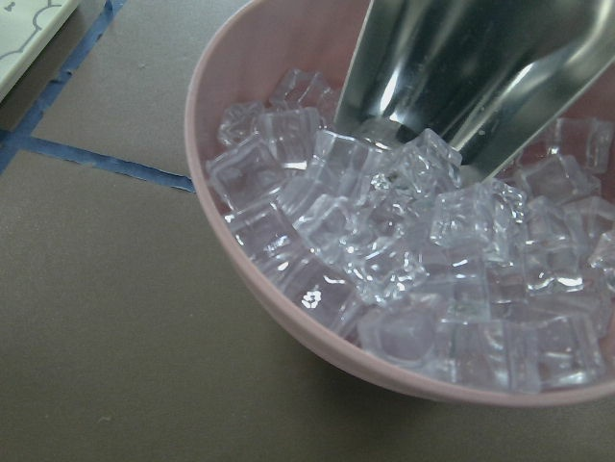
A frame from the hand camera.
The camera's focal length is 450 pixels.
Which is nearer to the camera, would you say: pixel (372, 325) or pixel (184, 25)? pixel (372, 325)
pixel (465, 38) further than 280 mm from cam no
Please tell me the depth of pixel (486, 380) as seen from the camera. 139 mm
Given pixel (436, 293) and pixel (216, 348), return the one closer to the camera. pixel (436, 293)
